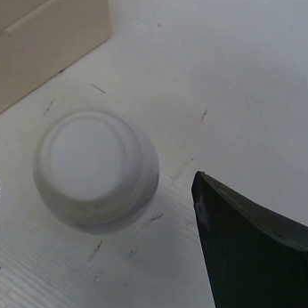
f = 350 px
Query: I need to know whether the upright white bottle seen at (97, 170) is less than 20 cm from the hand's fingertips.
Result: yes
